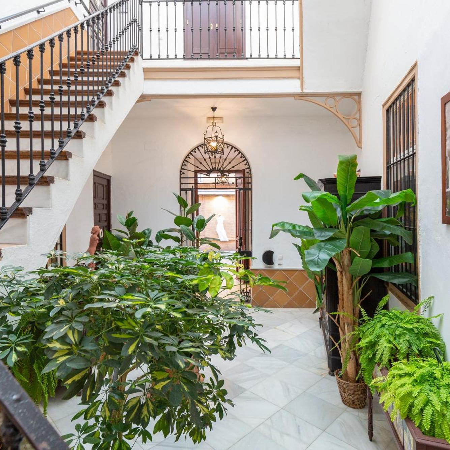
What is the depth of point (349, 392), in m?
2.455
